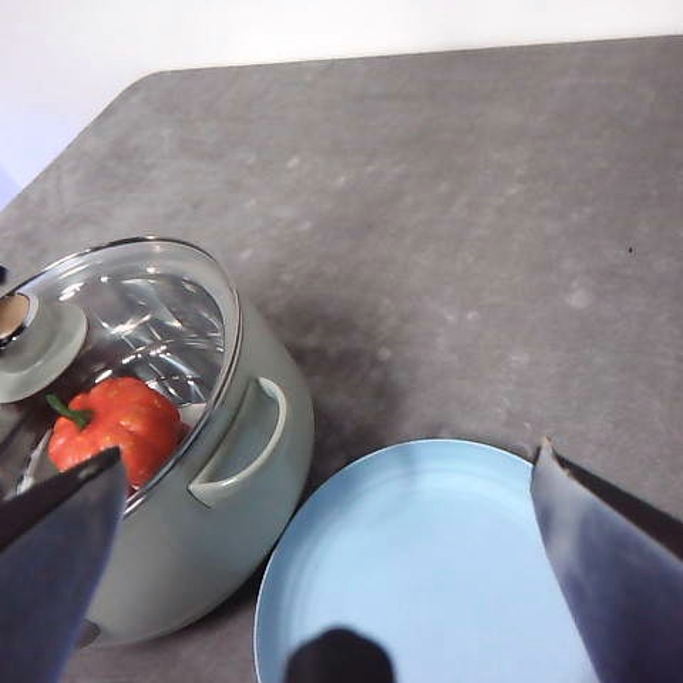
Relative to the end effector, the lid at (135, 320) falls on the left.
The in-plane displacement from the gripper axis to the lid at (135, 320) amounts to 5.8 in to the left and 3.6 in down.
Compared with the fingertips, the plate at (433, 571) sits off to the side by 2.4 in to the right.
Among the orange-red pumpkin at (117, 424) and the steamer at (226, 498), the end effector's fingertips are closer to the steamer.
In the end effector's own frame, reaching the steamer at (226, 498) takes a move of 2.1 in to the left, 4.9 in down and 6.5 in forward.
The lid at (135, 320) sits 19.3 in from the camera.
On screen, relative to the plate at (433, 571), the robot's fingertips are higher.
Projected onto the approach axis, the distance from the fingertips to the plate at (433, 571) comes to 7.4 in.
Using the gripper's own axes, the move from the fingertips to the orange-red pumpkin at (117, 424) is 5.2 in to the left, 4.8 in down and 9.4 in forward.
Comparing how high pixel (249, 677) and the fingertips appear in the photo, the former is lower.
